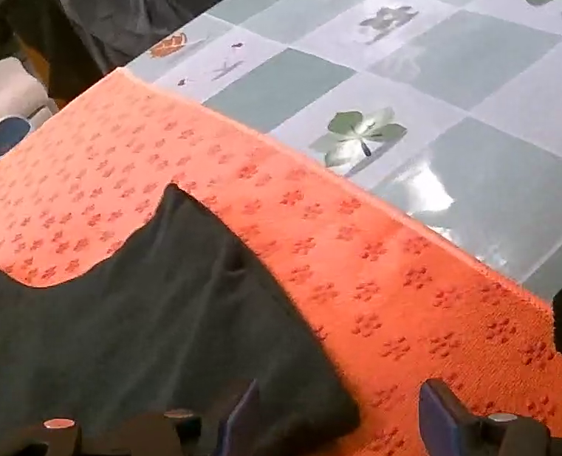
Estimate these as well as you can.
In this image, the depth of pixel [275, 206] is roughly 287 millimeters.
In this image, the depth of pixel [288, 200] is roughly 289 millimeters.
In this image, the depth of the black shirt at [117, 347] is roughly 247 millimeters.
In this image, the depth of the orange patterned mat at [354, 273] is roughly 236 millimeters.
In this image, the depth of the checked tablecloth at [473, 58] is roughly 324 millimeters.
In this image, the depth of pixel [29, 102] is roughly 2288 millimeters.
